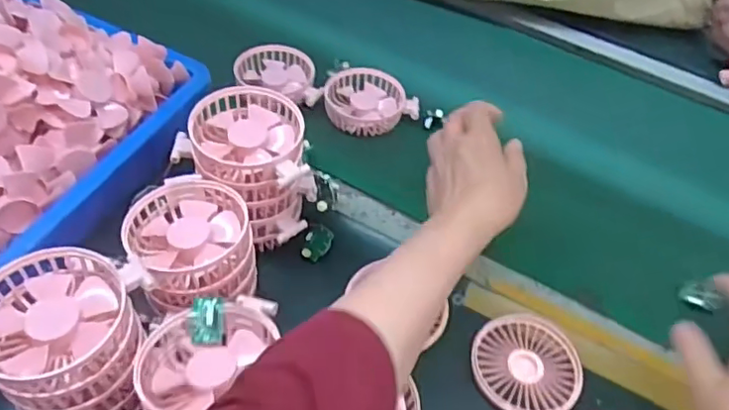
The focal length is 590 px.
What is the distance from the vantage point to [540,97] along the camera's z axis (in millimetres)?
709

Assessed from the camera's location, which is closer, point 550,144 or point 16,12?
point 16,12

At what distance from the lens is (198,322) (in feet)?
1.295

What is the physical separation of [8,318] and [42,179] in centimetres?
14.0

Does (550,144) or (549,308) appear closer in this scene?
(549,308)

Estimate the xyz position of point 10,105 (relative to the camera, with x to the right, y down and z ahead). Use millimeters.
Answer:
(-287, -81, 483)

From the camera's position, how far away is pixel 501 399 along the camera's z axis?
462 mm

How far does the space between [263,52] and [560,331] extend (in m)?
0.460

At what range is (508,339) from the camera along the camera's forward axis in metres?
0.500

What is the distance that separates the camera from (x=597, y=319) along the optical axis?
523mm

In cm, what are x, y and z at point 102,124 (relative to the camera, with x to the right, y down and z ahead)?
(-23.0, -7.1, 52.3)

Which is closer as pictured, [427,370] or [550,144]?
[427,370]

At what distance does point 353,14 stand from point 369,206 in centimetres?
34.1

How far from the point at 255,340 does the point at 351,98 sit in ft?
1.167

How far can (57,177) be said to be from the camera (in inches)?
19.47

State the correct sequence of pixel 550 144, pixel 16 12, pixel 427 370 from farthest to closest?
pixel 550 144 > pixel 16 12 > pixel 427 370

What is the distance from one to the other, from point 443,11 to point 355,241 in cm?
42.6

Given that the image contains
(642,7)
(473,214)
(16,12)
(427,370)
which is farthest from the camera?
(642,7)

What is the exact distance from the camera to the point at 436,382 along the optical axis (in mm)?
476

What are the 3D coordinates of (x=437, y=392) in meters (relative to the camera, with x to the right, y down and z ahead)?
(0.058, 0.149, 0.471)

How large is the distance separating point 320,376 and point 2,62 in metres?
0.388

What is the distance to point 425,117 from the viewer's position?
67.2 cm

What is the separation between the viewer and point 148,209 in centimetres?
45.8
